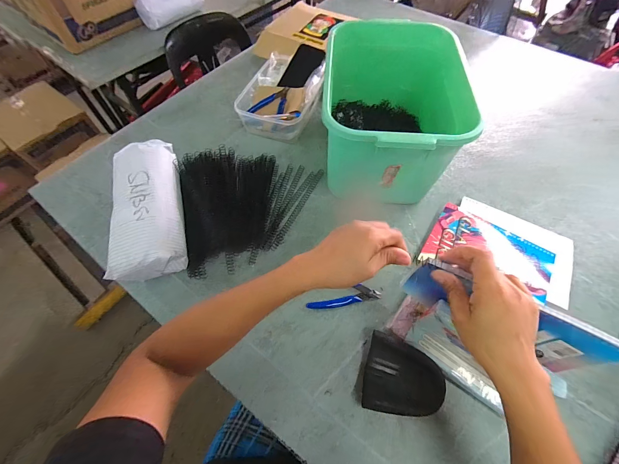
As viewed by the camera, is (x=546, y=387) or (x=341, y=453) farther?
(x=341, y=453)

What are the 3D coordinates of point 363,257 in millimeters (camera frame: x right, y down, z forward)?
(54, 25, 273)

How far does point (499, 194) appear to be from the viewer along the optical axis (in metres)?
0.574

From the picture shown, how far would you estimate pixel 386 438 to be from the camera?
0.372 meters

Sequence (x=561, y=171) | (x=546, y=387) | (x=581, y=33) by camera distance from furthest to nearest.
(x=581, y=33)
(x=561, y=171)
(x=546, y=387)

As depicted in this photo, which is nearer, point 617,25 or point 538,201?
point 538,201

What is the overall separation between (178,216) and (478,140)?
677mm

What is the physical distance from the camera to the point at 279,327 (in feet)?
1.442

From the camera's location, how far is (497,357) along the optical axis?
0.782 ft

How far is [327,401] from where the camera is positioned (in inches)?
15.39

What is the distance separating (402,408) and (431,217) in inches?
13.25

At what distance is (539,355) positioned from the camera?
13.01 inches

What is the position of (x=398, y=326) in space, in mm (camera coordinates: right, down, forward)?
(136, 144, 416)

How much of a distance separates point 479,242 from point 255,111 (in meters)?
0.550

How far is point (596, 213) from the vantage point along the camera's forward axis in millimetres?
550

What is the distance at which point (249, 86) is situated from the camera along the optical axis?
661mm

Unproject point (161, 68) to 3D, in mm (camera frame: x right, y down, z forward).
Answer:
(-742, -819, 1372)

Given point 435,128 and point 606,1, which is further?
point 606,1

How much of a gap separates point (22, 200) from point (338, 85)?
89.13 inches

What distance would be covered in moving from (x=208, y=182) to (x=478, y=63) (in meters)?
0.873

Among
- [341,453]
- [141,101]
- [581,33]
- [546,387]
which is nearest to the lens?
[546,387]

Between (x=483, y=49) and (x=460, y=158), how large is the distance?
0.522 m

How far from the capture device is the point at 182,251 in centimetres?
46.4
